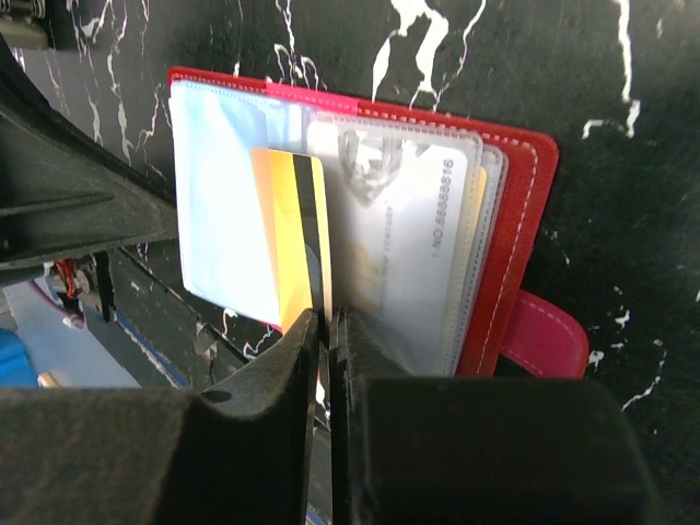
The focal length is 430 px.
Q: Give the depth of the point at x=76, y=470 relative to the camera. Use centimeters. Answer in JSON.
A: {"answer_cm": 2.9}
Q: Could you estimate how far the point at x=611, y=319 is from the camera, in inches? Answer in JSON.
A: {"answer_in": 4.2}
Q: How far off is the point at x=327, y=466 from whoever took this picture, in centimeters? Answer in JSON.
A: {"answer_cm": 21.5}
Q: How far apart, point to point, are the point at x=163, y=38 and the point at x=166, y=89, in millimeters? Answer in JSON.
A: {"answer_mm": 21}
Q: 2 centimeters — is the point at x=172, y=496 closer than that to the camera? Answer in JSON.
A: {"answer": false}
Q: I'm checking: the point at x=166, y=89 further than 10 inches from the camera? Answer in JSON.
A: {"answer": false}
